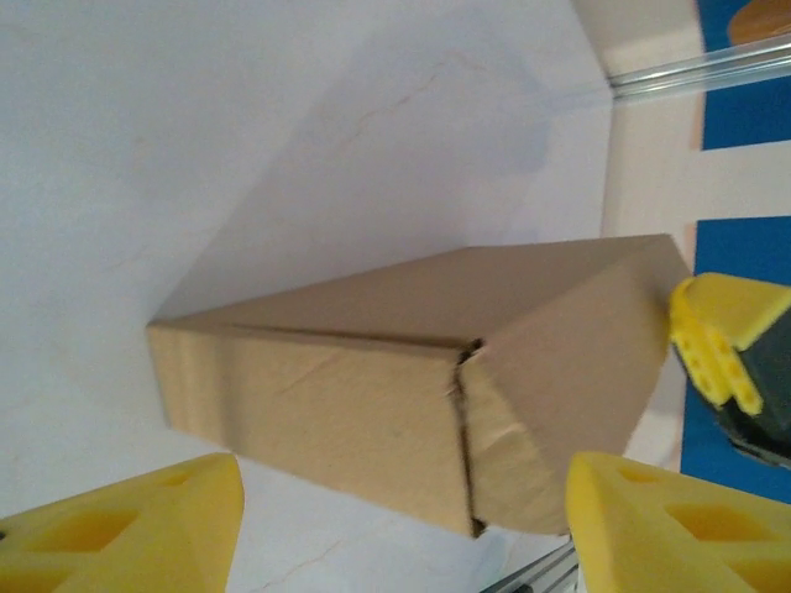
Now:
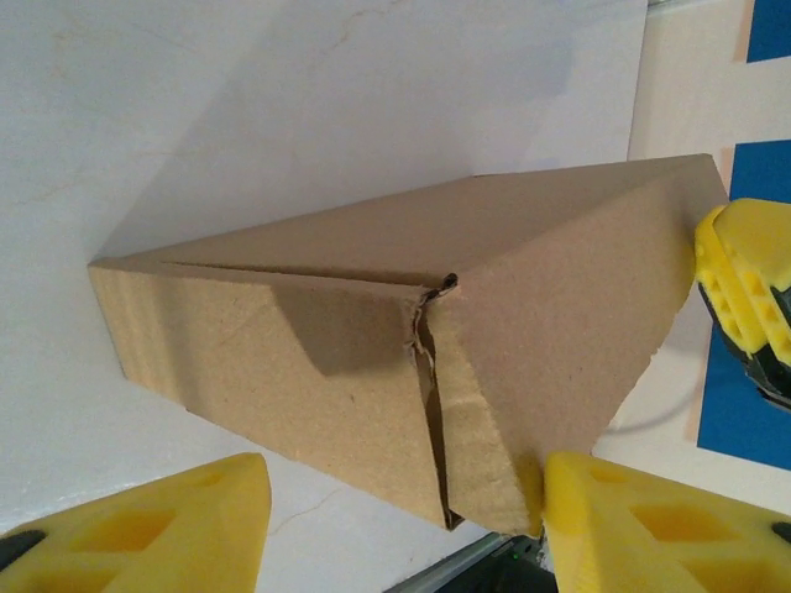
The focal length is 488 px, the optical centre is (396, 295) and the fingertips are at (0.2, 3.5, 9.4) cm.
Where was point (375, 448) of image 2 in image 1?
[414, 475]
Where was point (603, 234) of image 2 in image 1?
[591, 301]
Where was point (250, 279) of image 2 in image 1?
[310, 341]
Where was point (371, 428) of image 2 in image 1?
[412, 458]
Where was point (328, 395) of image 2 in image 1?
[375, 434]
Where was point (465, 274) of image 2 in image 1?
[489, 337]
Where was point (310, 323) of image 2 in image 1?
[363, 376]
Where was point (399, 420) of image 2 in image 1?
[438, 451]
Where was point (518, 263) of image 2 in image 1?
[529, 326]
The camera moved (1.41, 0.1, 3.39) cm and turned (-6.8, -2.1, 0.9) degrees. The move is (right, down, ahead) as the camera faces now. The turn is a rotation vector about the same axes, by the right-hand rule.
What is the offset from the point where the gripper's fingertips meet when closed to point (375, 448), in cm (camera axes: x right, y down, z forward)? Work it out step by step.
In image 1: (414, 475)
Lens distortion: small
Without the rotation = (414, 475) rotated by (6.8, 2.1, -0.9) degrees = (433, 412)
Shift in x = 433 − 375 = 58 px
Pixels from centre = 433 − 396 = 37 px
Depth = (focal length × move right − pixels from centre × move ahead) ÷ shift = (488 × 1.41 − 37 × 3.39) ÷ 58 = (688.08 − 125.43) ÷ 58 = 562.65 ÷ 58 = 9.7 cm
Right of the camera = (x − centre x) × depth ÷ focal length = (375 − 396) × 9.7 ÷ 488 = -0.4 cm
Down from the camera = (y − centre y) × depth ÷ focal length = (448 − 295) × 9.7 ÷ 488 = 3.0 cm
Offset = (right, down, depth) − fingertips = (-0.4, 3.0, 9.7) − (0.2, 3.5, 9.4) = (-0.6, -0.5, 0.3) cm
Would closing now pinch that exact spot? maybe
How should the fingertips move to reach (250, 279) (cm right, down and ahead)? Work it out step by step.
In image 1: (310, 341)
Lens distortion: small
Without the rotation = (310, 341) rotated by (6.8, 2.1, -0.9) degrees = (329, 284)
Shift in x = 329 − 250 = 79 px
Pixels from centre = 329 − 396 = -67 px
Depth = (focal length × move right − pixels from centre × move ahead) ÷ shift = (488 × 1.41 − (-67) × 3.39) ÷ 79 = (688.08 − (-227.13)) ÷ 79 = 915.21 ÷ 79 = 11.6 cm
Right of the camera = (x − centre x) × depth ÷ focal length = (250 − 396) × 11.6 ÷ 488 = -3.5 cm
Down from the camera = (y − centre y) × depth ÷ focal length = (279 − 295) × 11.6 ÷ 488 = -0.4 cm
Offset = (right, down, depth) − fingertips = (-3.5, -0.4, 11.6) − (0.2, 3.5, 9.4) = (-3.7, -3.9, 2.2) cm
Would closing now pinch that exact spot? no
